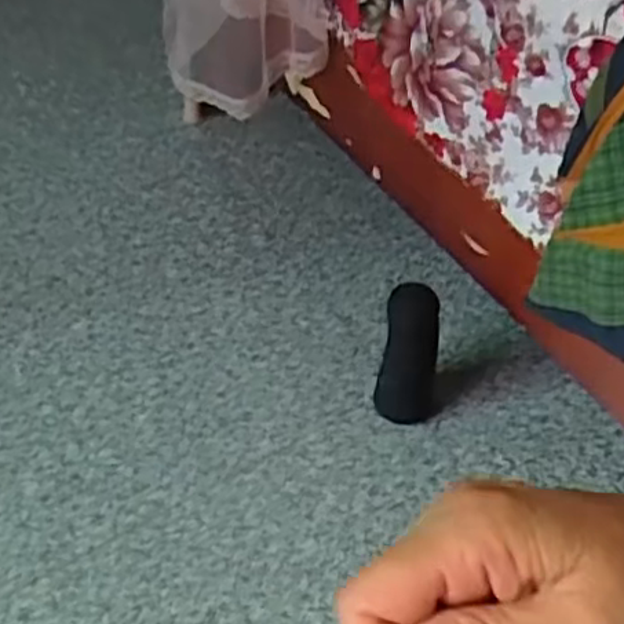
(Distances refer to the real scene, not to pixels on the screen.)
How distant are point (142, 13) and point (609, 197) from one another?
1.087 metres

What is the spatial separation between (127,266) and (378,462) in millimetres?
419

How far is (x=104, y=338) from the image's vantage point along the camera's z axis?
3.302 ft

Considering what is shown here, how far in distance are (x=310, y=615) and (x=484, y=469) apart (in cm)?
24.3

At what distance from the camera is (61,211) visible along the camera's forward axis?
1147 mm

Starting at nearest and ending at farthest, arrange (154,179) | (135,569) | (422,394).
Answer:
(135,569), (422,394), (154,179)

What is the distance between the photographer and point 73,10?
4.898 ft

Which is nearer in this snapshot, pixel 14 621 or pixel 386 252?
pixel 14 621

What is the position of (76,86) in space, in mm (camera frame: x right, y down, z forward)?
(-384, -368, 1347)

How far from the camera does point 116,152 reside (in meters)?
1.229

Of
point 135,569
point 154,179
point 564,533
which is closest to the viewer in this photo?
point 564,533

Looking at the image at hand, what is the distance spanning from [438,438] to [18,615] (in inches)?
18.14

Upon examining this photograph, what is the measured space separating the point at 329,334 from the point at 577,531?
0.800 m

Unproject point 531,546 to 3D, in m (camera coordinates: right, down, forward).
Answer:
(0.056, 0.060, 0.220)

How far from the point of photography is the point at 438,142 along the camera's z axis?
79.2 centimetres

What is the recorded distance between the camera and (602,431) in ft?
3.036

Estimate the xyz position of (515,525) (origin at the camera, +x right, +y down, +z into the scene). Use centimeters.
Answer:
(5.3, 5.5, 22.2)

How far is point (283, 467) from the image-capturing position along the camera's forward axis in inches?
35.46

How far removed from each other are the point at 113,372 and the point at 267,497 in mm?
244

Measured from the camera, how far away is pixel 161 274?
1.079 meters

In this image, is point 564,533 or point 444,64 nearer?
point 564,533

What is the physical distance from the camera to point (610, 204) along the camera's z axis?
595mm
